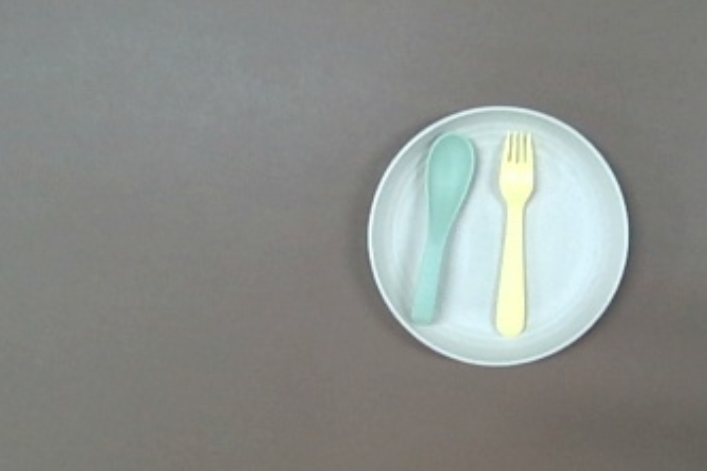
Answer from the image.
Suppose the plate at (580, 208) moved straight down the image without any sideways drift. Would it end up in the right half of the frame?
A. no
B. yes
B
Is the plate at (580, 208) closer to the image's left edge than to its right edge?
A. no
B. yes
A
